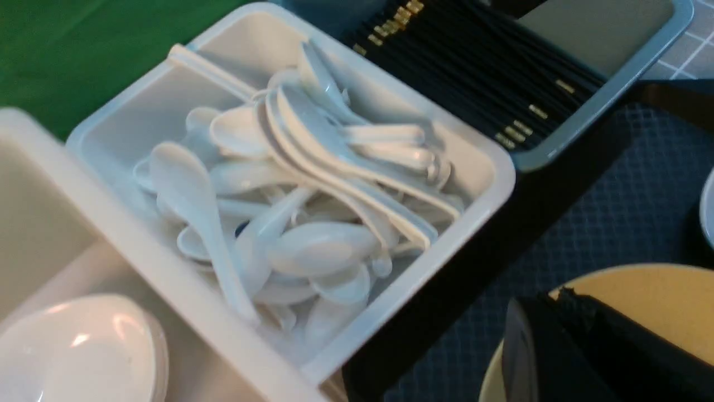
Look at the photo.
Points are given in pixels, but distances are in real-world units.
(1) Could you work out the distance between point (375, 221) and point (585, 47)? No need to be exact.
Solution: 287 mm
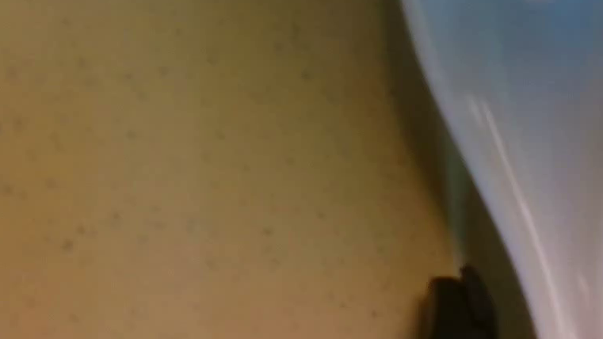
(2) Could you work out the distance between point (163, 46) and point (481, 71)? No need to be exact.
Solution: 50 mm
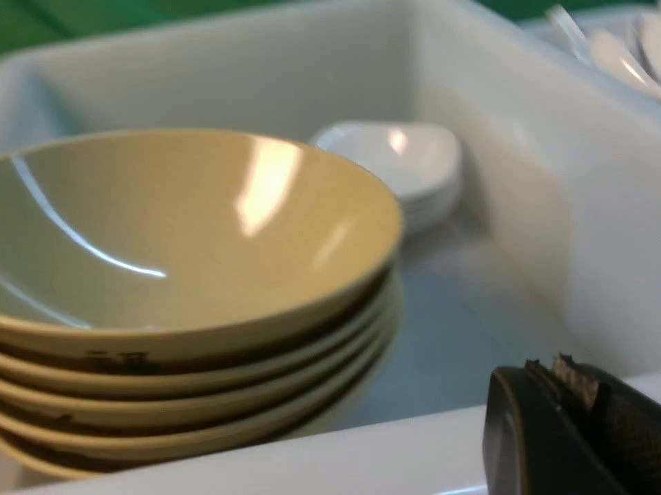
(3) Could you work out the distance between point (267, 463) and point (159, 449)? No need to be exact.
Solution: 81 mm
